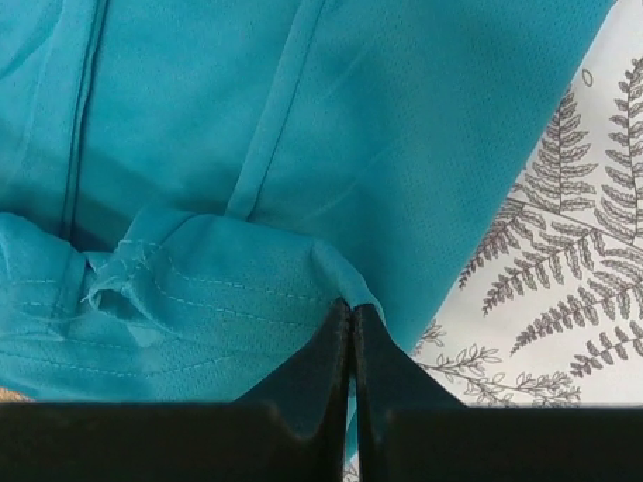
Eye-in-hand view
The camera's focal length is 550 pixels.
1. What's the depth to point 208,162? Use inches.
7.5
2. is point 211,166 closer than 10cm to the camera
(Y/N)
N
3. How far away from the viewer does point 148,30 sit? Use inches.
7.1
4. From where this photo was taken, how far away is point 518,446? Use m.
0.032
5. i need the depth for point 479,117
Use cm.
16.0
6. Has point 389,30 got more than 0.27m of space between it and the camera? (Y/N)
N
